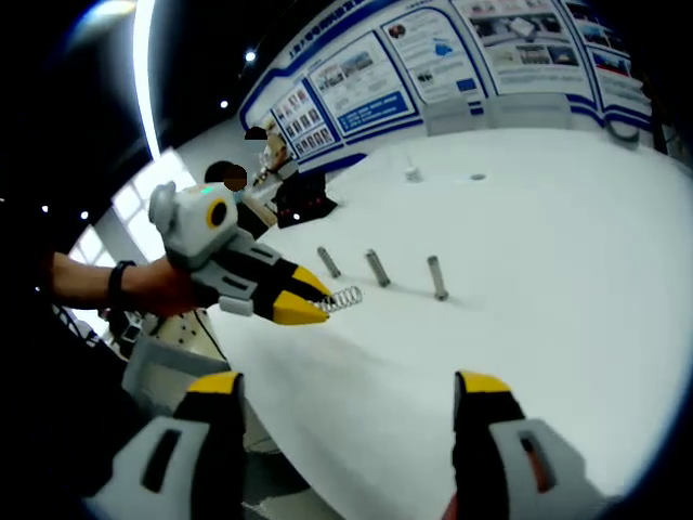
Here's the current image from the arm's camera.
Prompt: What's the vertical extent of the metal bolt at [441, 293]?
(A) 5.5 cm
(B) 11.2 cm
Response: (A)

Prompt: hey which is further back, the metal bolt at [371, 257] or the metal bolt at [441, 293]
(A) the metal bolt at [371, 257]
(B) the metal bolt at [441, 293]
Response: (A)

